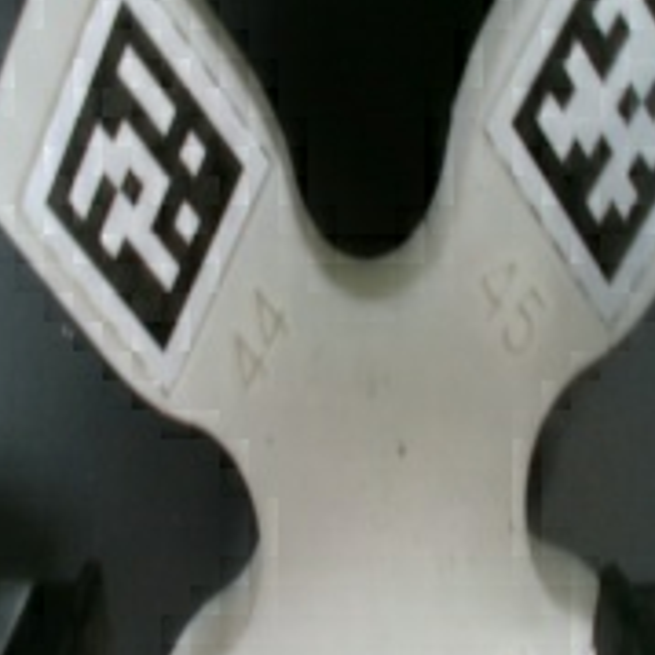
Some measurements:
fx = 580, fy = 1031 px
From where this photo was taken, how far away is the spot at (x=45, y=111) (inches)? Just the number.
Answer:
3
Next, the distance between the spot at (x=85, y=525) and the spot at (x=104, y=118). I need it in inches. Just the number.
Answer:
3
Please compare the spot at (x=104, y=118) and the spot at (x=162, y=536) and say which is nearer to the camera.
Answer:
spot at (x=104, y=118)
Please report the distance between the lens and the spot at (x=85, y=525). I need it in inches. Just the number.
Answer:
5
